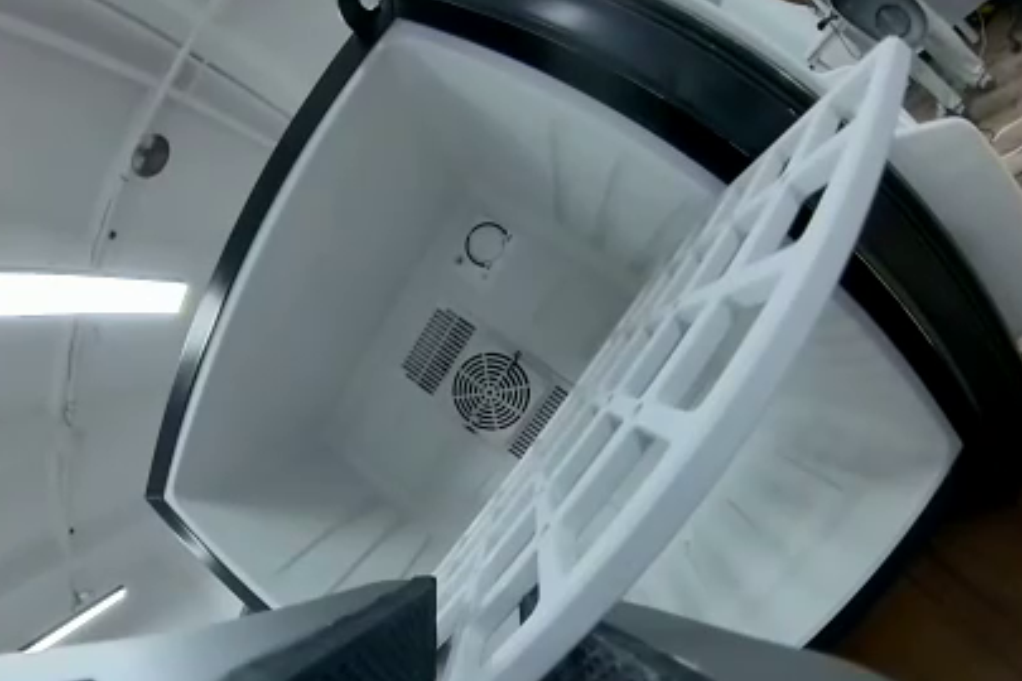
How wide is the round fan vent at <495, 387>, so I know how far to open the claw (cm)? about 8.1 cm
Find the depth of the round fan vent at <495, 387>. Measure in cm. about 38.5 cm
